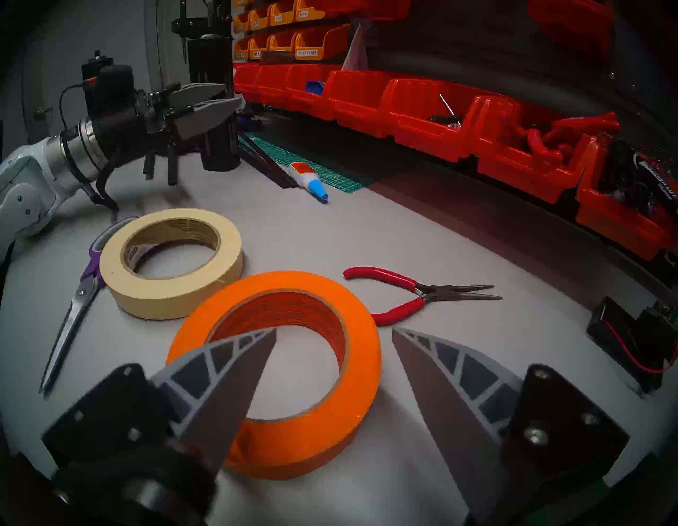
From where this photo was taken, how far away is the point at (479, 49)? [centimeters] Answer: ~31.9 cm
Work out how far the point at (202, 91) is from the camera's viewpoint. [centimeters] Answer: ~31.7 cm
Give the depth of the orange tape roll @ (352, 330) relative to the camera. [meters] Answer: ~0.144 m
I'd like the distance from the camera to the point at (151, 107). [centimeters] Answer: ~25.8 cm
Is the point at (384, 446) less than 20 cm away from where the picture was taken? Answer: yes
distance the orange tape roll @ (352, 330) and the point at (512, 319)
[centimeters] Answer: ~16.0 cm
